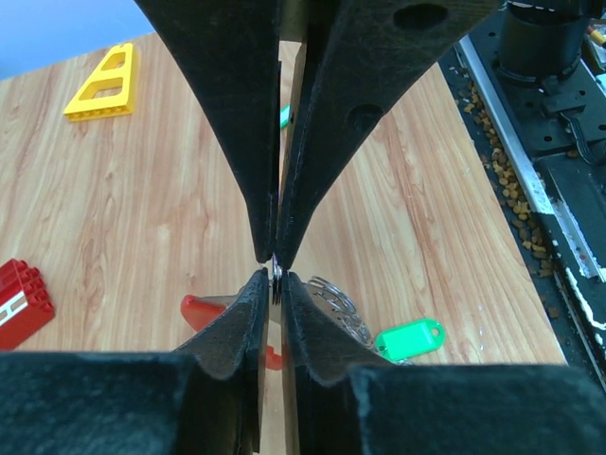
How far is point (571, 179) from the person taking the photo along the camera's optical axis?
331mm

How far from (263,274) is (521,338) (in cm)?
22.0

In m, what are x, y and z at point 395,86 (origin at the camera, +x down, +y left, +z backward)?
(-0.028, -0.018, -0.082)

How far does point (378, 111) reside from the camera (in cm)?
9.1

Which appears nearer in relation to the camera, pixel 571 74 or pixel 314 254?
pixel 314 254

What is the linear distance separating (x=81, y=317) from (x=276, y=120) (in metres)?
0.346

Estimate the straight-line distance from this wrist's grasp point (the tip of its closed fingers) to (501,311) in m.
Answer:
0.209

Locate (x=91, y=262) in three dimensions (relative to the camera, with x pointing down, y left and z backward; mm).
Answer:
(34, 209, -391)

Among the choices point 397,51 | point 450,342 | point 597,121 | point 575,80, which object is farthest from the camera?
point 575,80

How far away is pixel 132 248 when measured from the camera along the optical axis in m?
0.388

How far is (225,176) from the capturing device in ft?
1.339

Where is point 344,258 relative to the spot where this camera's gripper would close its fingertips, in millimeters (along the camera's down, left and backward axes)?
(6, -43, -187)

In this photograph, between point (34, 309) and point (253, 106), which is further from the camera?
point (34, 309)

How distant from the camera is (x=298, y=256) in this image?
346 millimetres

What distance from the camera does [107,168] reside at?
1.488 feet

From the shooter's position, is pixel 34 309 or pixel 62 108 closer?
pixel 34 309

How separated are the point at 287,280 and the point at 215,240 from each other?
0.827 feet

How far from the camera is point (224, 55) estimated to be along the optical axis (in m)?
0.073

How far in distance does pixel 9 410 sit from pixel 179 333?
0.323m

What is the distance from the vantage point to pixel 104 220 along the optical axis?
0.415 m

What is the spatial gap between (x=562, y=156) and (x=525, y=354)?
0.550ft

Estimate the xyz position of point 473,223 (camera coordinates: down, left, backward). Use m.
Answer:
(-0.003, -0.133, -0.328)

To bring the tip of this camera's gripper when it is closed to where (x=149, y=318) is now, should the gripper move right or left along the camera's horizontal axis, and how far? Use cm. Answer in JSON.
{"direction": "left", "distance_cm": 12.3}

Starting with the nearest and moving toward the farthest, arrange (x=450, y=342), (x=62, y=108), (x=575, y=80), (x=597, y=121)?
(x=450, y=342) → (x=597, y=121) → (x=575, y=80) → (x=62, y=108)

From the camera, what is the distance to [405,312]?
30.4cm

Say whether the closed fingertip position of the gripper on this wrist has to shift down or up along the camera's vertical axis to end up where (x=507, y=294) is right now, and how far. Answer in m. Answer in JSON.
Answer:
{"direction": "down", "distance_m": 0.028}

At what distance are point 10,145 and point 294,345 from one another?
0.598m
